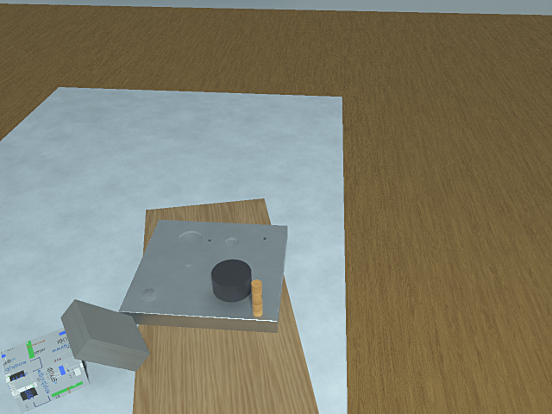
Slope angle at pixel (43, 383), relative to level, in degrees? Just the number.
90
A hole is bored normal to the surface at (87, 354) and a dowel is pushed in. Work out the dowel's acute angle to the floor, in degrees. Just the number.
0
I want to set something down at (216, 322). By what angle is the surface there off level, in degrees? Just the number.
89
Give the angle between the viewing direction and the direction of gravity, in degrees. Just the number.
54
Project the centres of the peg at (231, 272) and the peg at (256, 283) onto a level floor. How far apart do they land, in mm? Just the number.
59
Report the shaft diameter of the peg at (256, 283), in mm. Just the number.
13
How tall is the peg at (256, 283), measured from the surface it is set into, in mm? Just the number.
54
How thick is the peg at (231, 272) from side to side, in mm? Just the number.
55
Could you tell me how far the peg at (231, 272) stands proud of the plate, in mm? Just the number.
29
